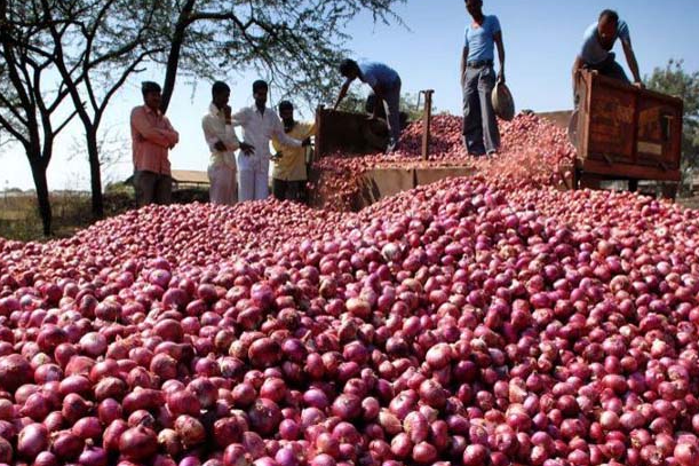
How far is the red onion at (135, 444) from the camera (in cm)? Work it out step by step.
Edge pixels: (117, 443), (157, 443)
Actual span ≈ 9.2 cm
Span in the image = 157 − 117 = 40 px
Focal length ≈ 610 px
Depth = focal length × actual span / span in the image = 610 × 9.2 / 40 = 140.3 cm
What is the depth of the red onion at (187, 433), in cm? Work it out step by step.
Edge pixels: (182, 414), (198, 445)
Actual span ≈ 8.2 cm
Span in the image = √((198 − 182)² + (445 − 414)²) = 35 px
Depth = focal length × actual span / span in the image = 610 × 8.2 / 35 = 142.9 cm
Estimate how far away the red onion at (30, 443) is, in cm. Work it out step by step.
Edge pixels: (32, 422), (32, 458)
Actual span ≈ 8.3 cm
Span in the image = 458 − 422 = 36 px
Depth = focal length × actual span / span in the image = 610 × 8.3 / 36 = 140.6 cm
